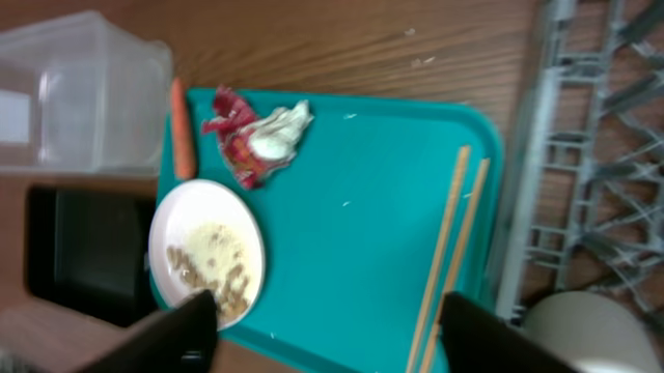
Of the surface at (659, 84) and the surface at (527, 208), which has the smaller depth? When the surface at (659, 84) and the surface at (527, 208) are compared by distance to the camera, the closer is the surface at (527, 208).
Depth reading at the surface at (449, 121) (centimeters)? The depth of the surface at (449, 121) is 32.1 centimeters.
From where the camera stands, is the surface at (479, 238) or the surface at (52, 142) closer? Between the surface at (479, 238) and the surface at (52, 142), the lens is nearest to the surface at (479, 238).
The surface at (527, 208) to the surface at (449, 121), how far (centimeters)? Measured point to point, the surface at (527, 208) and the surface at (449, 121) are 13.4 centimeters apart.
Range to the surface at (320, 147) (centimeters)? The distance between the camera and the surface at (320, 147) comes out to 37.7 centimeters.
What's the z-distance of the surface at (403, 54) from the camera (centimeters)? The estimated depth of the surface at (403, 54) from the camera is 34.3 centimeters.
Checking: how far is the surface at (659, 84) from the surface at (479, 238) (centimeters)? The real-world distance between the surface at (659, 84) and the surface at (479, 238) is approximately 17.4 centimeters.
